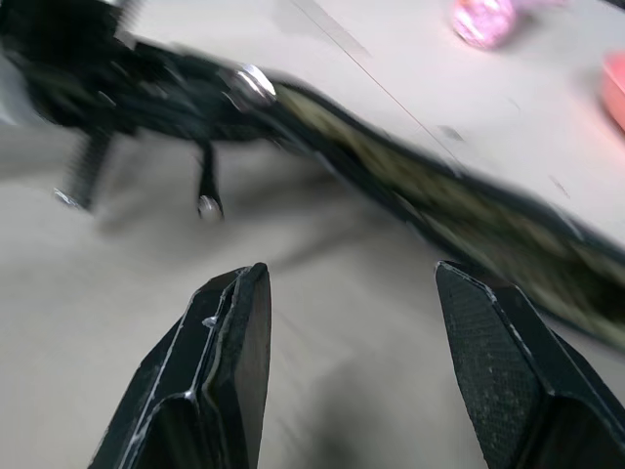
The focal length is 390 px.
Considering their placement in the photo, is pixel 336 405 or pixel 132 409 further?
pixel 336 405

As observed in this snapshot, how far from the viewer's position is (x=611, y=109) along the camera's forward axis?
1.022ft

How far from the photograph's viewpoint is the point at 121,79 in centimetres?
15.1

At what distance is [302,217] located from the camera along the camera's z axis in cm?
20.6

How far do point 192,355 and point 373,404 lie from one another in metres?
0.103

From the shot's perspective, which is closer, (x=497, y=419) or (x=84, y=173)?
(x=497, y=419)

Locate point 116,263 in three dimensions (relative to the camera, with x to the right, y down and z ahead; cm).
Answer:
(-8.8, 1.3, 17.7)

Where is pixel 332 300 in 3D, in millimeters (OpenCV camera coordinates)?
(11, 30, 177)

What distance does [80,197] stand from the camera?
0.181 meters

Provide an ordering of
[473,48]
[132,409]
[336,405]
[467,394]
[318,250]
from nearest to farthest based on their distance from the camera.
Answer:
[132,409]
[467,394]
[336,405]
[318,250]
[473,48]

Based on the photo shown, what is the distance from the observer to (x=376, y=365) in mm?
154

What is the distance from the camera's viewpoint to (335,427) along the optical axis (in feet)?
0.458

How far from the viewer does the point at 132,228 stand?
0.616 feet

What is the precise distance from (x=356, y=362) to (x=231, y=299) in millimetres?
97

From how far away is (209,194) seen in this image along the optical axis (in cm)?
17.6

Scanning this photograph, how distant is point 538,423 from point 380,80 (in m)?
0.294

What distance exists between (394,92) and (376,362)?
223mm

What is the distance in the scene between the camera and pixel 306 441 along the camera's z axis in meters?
0.136

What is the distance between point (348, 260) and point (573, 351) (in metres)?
0.131

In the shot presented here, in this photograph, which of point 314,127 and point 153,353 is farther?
point 314,127

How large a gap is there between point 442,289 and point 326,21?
339 mm

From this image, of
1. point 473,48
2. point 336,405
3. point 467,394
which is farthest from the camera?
point 473,48

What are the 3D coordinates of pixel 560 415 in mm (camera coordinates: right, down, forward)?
(38, 27, 58)
